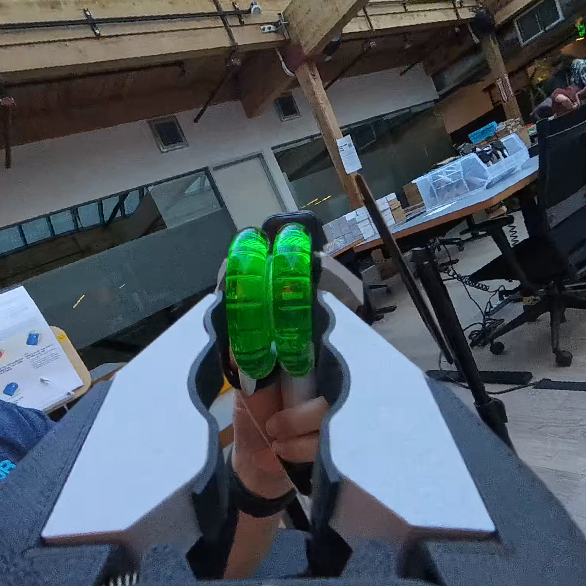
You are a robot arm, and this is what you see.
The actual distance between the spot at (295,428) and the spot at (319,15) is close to 5568 millimeters.
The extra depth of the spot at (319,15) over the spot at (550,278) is 2999 millimeters.
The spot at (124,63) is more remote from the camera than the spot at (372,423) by 3953 millimeters.
